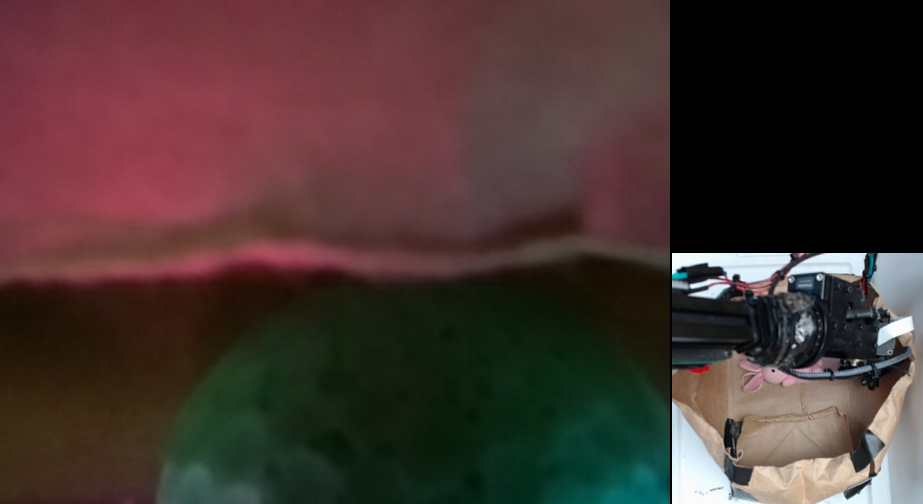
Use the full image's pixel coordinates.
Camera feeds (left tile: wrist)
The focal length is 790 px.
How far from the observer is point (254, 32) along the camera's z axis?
0.09 meters

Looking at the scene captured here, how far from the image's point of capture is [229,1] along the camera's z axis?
87 millimetres

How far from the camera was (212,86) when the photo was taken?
0.09 m

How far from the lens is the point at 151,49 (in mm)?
89

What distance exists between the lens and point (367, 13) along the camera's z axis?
0.284 feet

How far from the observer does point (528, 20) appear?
8.6cm
